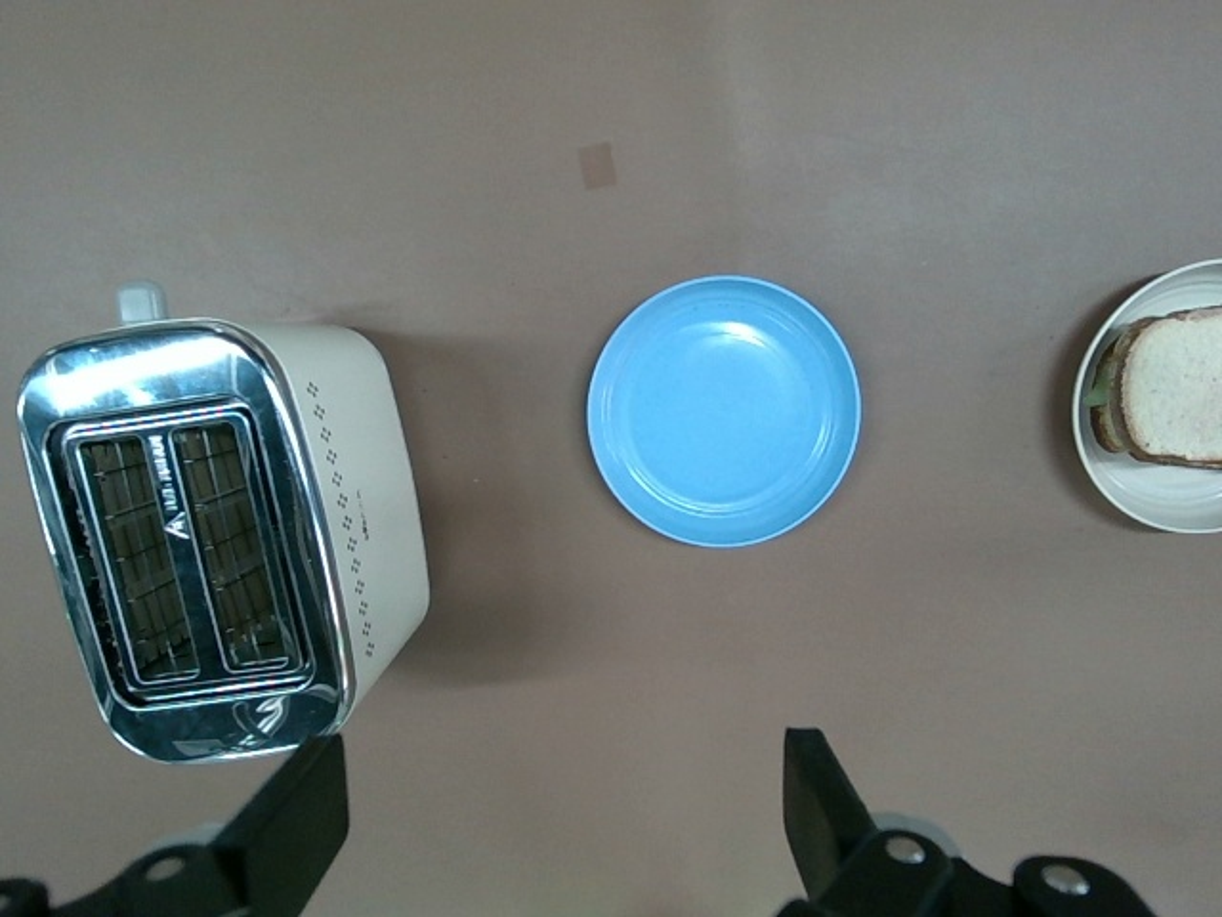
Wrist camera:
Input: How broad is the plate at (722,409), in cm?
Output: approx. 20.0 centimetres
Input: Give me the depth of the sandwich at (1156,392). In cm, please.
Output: approx. 50.6 centimetres
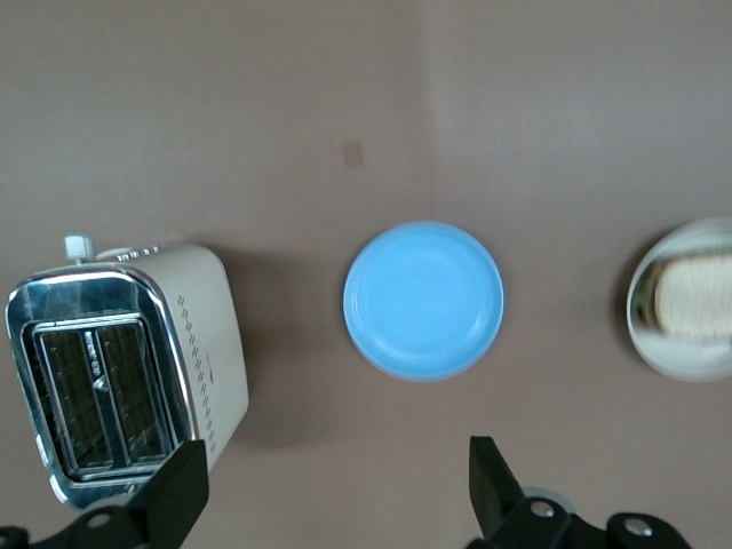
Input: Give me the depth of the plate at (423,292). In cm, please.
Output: approx. 56.4 centimetres
